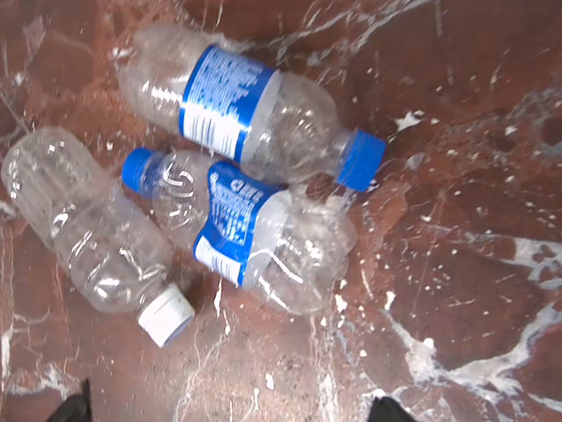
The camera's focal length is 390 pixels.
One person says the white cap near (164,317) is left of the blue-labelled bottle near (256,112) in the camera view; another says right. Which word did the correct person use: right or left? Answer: left
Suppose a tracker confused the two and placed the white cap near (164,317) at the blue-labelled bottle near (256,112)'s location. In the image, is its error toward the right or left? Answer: right
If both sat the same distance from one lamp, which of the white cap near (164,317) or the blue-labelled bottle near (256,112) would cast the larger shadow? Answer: the blue-labelled bottle
